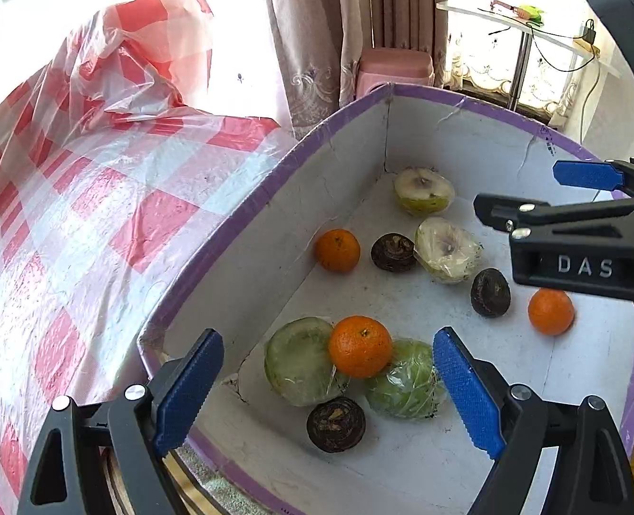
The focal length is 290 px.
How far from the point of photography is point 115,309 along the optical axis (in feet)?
0.459

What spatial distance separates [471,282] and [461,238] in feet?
0.137

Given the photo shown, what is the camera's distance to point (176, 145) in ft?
0.746

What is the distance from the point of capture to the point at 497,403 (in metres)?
0.060

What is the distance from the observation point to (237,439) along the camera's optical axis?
123 millimetres

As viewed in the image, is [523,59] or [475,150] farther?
[523,59]

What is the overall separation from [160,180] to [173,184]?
1.7 cm

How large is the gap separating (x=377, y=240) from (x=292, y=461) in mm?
194

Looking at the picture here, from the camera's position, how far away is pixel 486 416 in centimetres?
6.1

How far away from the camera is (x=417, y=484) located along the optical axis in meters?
0.154

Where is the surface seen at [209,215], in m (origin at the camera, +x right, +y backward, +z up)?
(-0.066, -0.170, 0.026)

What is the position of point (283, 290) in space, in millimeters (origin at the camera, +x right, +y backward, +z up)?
(-27, -240, -27)

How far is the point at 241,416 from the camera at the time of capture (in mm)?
169

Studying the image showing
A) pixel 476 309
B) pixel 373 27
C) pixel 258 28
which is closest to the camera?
pixel 476 309

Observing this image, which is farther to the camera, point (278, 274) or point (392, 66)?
point (392, 66)

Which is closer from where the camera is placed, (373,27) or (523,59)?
(523,59)

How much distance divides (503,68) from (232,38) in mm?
1409

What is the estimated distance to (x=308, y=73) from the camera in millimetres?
896

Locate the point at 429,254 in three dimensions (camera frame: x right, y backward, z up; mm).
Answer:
(92, -228, 2)

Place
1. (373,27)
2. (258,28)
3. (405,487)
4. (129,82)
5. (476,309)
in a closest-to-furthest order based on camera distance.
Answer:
(405,487) < (476,309) < (129,82) < (258,28) < (373,27)

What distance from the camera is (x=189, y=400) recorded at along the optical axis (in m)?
0.079

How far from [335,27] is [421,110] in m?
0.806

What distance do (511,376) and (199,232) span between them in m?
0.254
